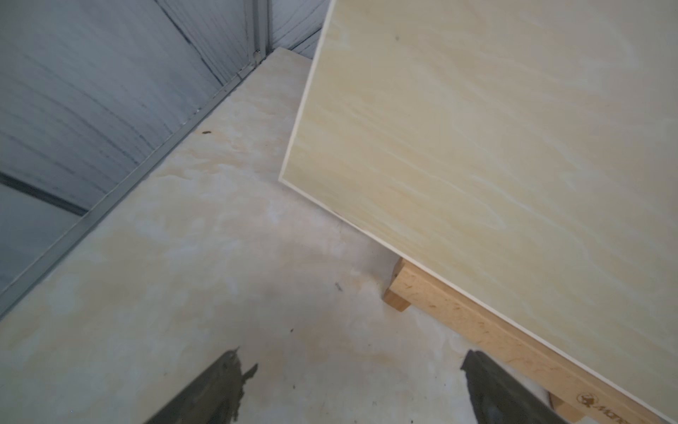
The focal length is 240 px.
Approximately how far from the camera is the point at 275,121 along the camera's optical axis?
0.28 meters

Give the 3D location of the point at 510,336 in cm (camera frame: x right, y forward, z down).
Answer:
(9.9, 14.4, 6.4)

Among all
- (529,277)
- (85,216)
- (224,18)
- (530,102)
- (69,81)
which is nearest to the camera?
(530,102)

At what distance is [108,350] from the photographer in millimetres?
136

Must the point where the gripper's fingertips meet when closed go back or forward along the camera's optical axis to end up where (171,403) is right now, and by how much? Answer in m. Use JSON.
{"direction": "back", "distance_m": 0.031}

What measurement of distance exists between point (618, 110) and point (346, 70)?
0.392 ft

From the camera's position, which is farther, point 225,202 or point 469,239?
point 225,202

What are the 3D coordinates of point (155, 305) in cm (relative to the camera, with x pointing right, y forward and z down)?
(-12.5, 15.4, 4.9)

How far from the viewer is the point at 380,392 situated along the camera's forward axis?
0.16m

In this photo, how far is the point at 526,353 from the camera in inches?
5.72

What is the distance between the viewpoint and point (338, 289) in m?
0.19

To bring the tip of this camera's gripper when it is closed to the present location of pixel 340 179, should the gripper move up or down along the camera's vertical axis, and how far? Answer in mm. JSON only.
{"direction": "up", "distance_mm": 77}

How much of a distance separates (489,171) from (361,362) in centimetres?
14.0

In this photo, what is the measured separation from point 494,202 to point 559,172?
29 mm

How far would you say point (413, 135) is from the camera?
126mm

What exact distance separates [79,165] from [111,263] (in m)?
0.10

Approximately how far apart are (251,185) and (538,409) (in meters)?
0.23

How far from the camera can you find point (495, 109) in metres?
0.11

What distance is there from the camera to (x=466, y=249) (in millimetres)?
140

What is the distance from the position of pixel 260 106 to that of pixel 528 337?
32.9 centimetres

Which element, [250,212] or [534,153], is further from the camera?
[250,212]

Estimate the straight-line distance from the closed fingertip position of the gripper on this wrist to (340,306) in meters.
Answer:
0.09

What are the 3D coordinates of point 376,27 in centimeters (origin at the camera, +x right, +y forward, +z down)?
(1.4, 11.2, -8.7)

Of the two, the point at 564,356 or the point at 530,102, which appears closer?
the point at 530,102

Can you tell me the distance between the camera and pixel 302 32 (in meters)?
0.38

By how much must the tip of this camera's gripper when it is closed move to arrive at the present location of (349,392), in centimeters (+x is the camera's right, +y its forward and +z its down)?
(0.1, 6.1, 5.3)

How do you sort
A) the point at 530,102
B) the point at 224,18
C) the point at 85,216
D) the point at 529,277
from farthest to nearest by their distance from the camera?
the point at 224,18, the point at 85,216, the point at 529,277, the point at 530,102
